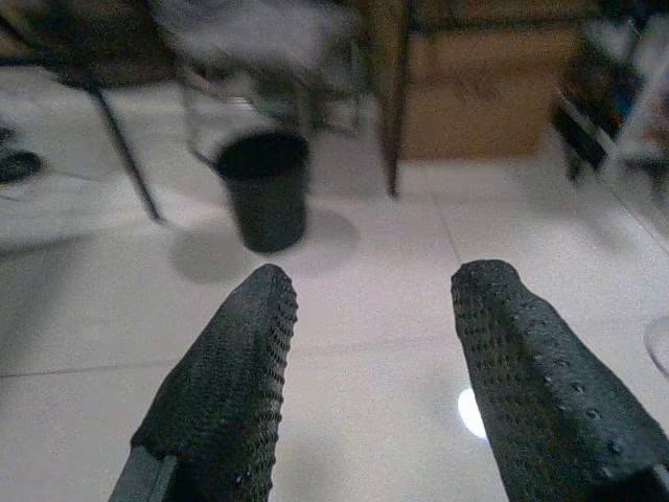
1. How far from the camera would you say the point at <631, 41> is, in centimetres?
Depth: 102.9 cm.
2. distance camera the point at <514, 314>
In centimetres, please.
7.1 cm, roughly.
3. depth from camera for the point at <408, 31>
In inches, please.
Roughly 37.0 in from the viewpoint.
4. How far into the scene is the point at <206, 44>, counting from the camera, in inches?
Roughly 43.1 in from the viewpoint.
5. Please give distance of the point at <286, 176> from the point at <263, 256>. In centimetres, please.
Somewhere around 26.5 cm.
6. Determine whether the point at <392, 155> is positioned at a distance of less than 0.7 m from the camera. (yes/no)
No.
